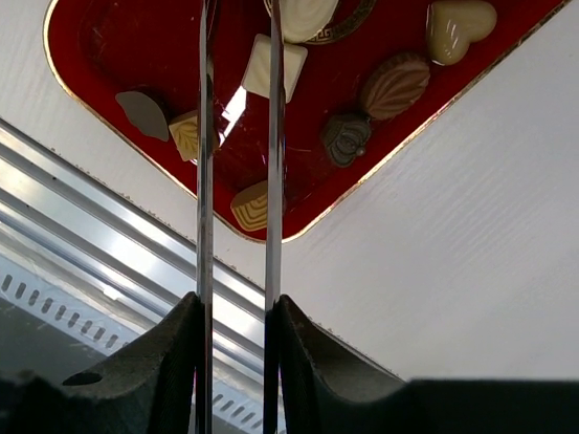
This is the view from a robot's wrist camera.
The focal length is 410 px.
If the chocolate at (344,135) were moved farther out on its current side of the gripper, which way would it go in the image, right or left?
(A) left
(B) right
B
Hit the red tray at (110,47) sideways toward the farthest side edge of the frame. Which way is that, left or right?
(A) right
(B) left
A
Which edge of the chocolate at (344,135), left or right as the camera sees it, should a person grab to hold it at the end nearest the gripper?
(A) right
(B) left
B
